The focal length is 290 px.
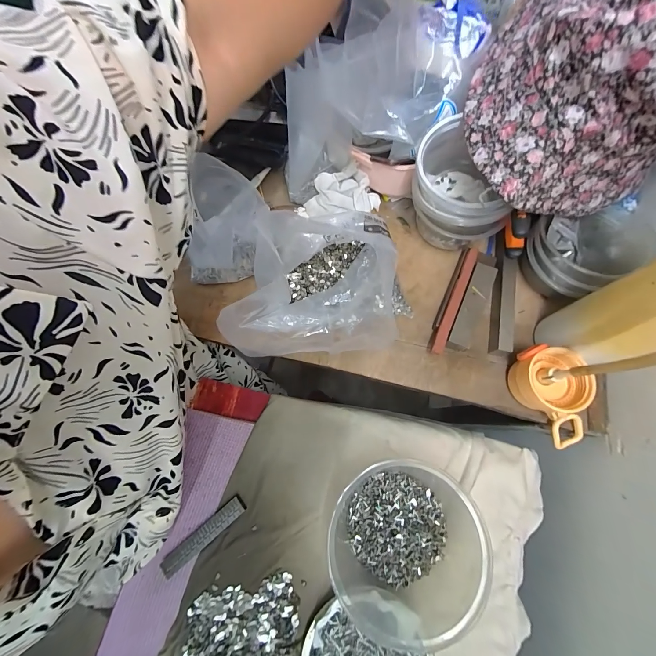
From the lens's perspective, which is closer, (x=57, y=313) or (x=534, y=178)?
(x=57, y=313)

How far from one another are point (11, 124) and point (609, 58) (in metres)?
0.351

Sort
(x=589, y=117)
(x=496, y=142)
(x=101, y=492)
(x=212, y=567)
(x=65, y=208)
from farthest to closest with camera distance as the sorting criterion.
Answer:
(x=212, y=567)
(x=496, y=142)
(x=589, y=117)
(x=101, y=492)
(x=65, y=208)

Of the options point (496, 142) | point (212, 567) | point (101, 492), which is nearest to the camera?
point (101, 492)

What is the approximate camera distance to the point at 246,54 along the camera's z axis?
21.4cm

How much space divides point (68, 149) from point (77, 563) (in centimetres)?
25.9

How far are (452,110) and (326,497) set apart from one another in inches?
17.54

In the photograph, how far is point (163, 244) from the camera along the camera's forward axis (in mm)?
220

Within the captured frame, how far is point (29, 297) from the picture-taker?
142 millimetres

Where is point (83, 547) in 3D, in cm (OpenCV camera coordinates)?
(-16.8, 15.2, 20.4)

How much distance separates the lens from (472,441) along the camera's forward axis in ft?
1.167

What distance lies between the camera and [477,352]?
13.93 inches

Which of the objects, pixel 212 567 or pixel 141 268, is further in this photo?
pixel 212 567

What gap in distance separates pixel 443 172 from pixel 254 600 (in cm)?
52.2

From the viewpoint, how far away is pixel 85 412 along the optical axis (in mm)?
182

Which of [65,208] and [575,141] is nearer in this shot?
[65,208]

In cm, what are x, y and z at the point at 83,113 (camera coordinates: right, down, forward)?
(-11.7, -10.3, 14.2)

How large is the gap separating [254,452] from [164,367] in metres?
0.191

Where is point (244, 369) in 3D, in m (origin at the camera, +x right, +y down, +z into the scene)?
(-0.129, 0.065, 0.455)

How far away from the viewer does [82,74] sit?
144mm

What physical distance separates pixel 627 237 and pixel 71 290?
513 millimetres

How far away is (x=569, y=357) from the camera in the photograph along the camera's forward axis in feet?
0.995

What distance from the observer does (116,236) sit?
156mm
